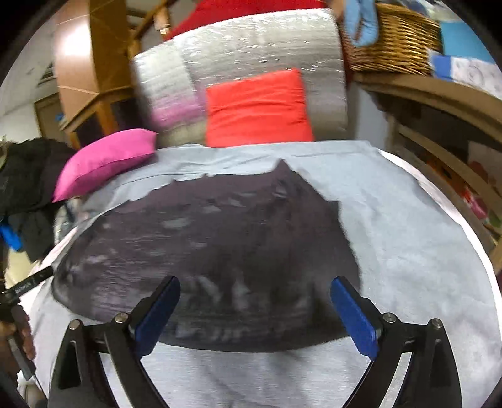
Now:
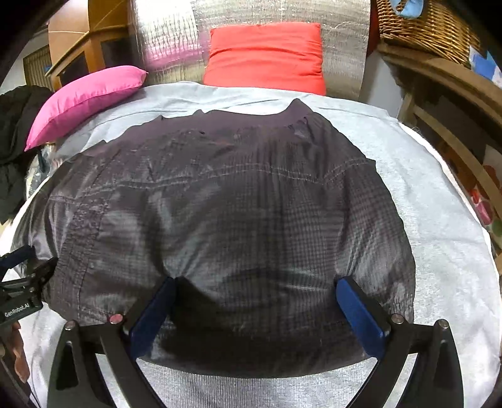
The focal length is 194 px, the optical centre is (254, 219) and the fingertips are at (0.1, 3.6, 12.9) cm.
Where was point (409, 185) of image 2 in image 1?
[377, 211]
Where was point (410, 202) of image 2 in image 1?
[375, 226]
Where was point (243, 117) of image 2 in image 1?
[241, 178]
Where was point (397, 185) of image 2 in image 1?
[364, 214]
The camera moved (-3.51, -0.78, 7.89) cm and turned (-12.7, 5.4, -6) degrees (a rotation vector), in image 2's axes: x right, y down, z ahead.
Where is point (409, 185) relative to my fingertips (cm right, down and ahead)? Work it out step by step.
Same point in image 1: (377, 211)
Lens distortion: too large to triangulate
Depth by eye ≈ 19.5 cm
Right of the camera ≈ 20.9 cm
Down from the camera ≈ -4.6 cm
Offset = (right, down, depth) - fingertips = (20.9, -4.6, 19.5) - (0.1, 3.6, 12.9) = (20.8, -8.2, 6.6) cm
Between the fingers? no
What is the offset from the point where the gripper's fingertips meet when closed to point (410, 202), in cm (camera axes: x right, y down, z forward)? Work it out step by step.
Same point in image 1: (375, 226)
Lens distortion: too large to triangulate
Depth by eye ≈ 17.7 cm
Right of the camera ≈ 18.8 cm
Down from the camera ≈ -2.1 cm
Offset = (right, down, depth) - fingertips = (18.8, -2.1, 17.7) - (0.1, 3.6, 12.9) = (18.7, -5.7, 4.8) cm
Between the fingers? no
